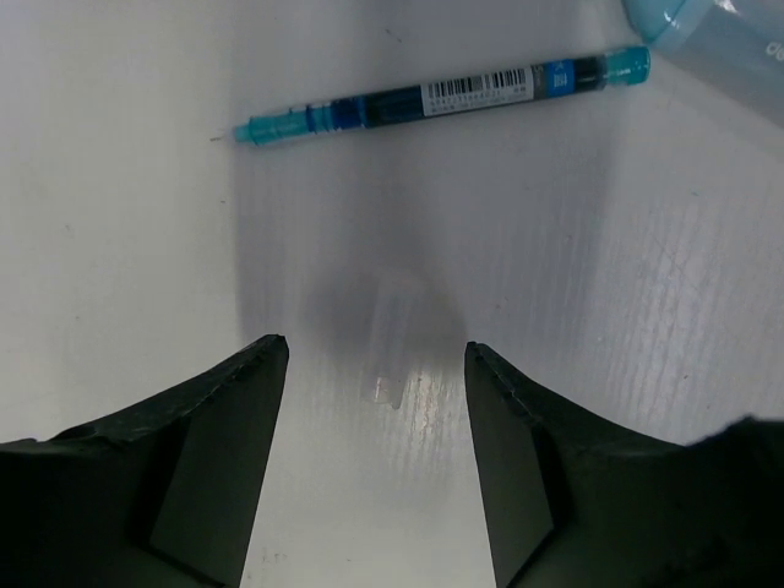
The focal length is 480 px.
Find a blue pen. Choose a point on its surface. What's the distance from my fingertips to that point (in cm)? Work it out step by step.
Where the fingertips would meet: pixel (372, 352), depth ≈ 14.9 cm
Blue pen: pixel (627, 66), depth ≈ 12.5 cm
Ahead = object depth − fingertip depth = 12.5 − 14.9 = -2.4 cm
Right of the fingertips ≈ 6.8 cm
Down from the fingertips ≈ -7.7 cm
Distance = √(ahead² + right² + down²) = √((-2.4)² + 6.8² + (-7.7)²) = 10.5 cm
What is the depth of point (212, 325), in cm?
16.6
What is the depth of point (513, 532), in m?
0.09
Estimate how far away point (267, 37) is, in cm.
13.7
